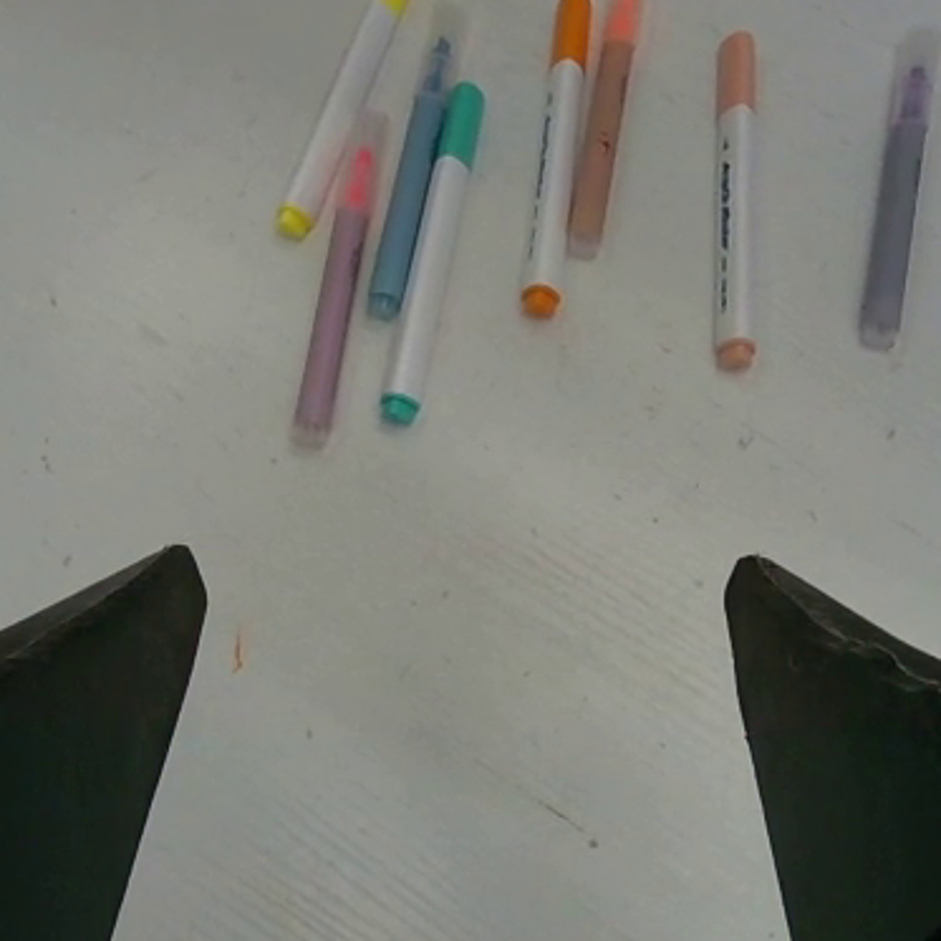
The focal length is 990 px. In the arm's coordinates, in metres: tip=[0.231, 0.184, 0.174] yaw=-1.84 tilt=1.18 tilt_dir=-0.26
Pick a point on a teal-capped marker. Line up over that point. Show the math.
Teal-capped marker: at (465, 107)
Where the gripper would land: (497, 674)
Error right in the picture ≈ -0.012 m
Error up in the picture ≈ 0.190 m
Picture right, in the arm's axes = (cos(yaw), sin(yaw)) = (cos(-1.84), sin(-1.84)) = (-0.266, -0.964)
Picture up, in the arm's axes = (-sin(yaw), cos(yaw)) = (0.964, -0.266)
Move = error right · picture right + error up · picture up = -0.012 · (-0.266, -0.964) + 0.190 · (0.964, -0.266) = (0.186, -0.039) m
Goal = tip + move = (0.231, 0.184) + (0.186, -0.039) = (0.417, 0.145) m
Distance to move = √(0.186² + (-0.039)²) = 0.190 m
Already lined up (within 0.02 m)? 0.190 ≥ 0.02, so no
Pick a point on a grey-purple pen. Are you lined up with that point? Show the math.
Grey-purple pen: at (359, 182)
Where the gripper would land: (497, 674)
Error right in the picture ≈ -0.048 m
Error up in the picture ≈ 0.162 m
Picture right, in the arm's axes = (cos(yaw), sin(yaw)) = (cos(-1.84), sin(-1.84)) = (-0.266, -0.964)
Picture up, in the arm's axes = (-sin(yaw), cos(yaw)) = (0.964, -0.266)
Move = error right · picture right + error up · picture up = -0.048 · (-0.266, -0.964) + 0.162 · (0.964, -0.266) = (0.169, 0.003) m
Goal = tip + move = (0.231, 0.184) + (0.169, 0.003) = (0.400, 0.187) m
Distance to move = √(0.169² + 0.003²) = 0.169 m
Lined up (within 0.02 m)? 0.169 ≥ 0.02, so no
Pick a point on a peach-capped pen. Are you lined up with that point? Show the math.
Peach-capped pen: at (594, 177)
Where the gripper would land: (497, 674)
Error right in the picture ≈ 0.032 m
Error up in the picture ≈ 0.163 m
Picture right, in the arm's axes = (cos(yaw), sin(yaw)) = (cos(-1.84), sin(-1.84)) = (-0.266, -0.964)
Picture up, in the arm's axes = (-sin(yaw), cos(yaw)) = (0.964, -0.266)
Move = error right · picture right + error up · picture up = 0.032 · (-0.266, -0.964) + 0.163 · (0.964, -0.266) = (0.149, -0.074) m
Goal = tip + move = (0.231, 0.184) + (0.149, -0.074) = (0.380, 0.110) m
Distance to move = √(0.149² + (-0.074)²) = 0.166 m
Lined up (within 0.02 m)? 0.166 ≥ 0.02, so no
